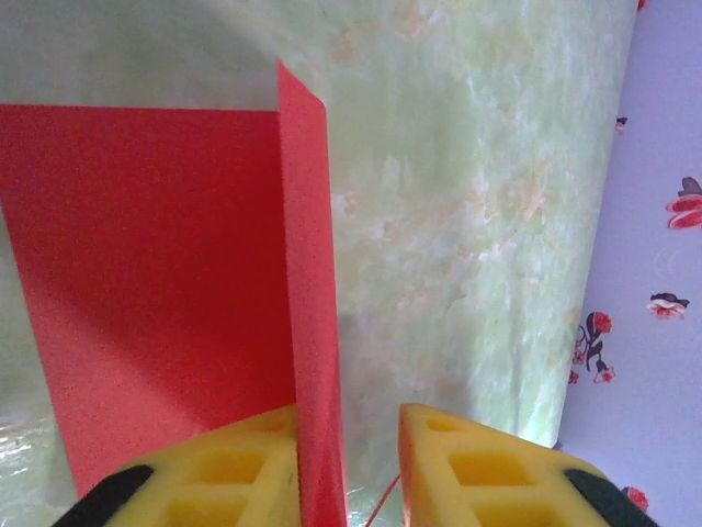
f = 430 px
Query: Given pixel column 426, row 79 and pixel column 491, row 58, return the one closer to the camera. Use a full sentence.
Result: Of pixel column 426, row 79 and pixel column 491, row 58, the shallower in depth is pixel column 426, row 79.
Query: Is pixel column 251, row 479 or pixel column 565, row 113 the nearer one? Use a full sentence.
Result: Comparing pixel column 251, row 479 with pixel column 565, row 113, the nearer to the camera is pixel column 251, row 479.
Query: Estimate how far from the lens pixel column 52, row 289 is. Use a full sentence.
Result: The estimated depth of pixel column 52, row 289 from the camera is 96 mm.
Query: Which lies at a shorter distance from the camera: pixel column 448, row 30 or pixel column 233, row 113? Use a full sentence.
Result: Looking at pixel column 448, row 30 and pixel column 233, row 113, what sits nearer the lens is pixel column 233, row 113.
